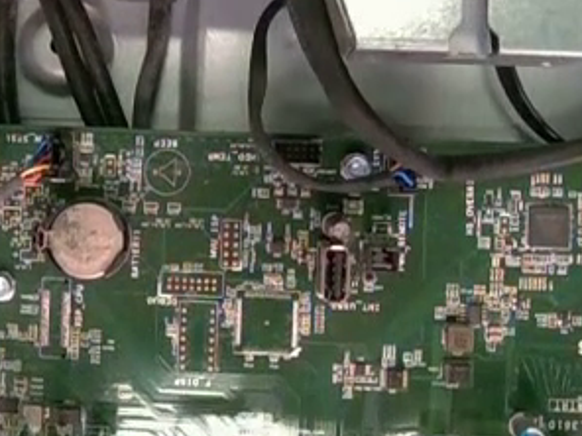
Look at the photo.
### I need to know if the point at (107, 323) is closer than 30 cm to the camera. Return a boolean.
True

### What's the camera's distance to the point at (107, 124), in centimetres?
21.7 cm

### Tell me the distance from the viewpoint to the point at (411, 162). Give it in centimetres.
17.9 cm

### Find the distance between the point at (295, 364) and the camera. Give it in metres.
0.212 m

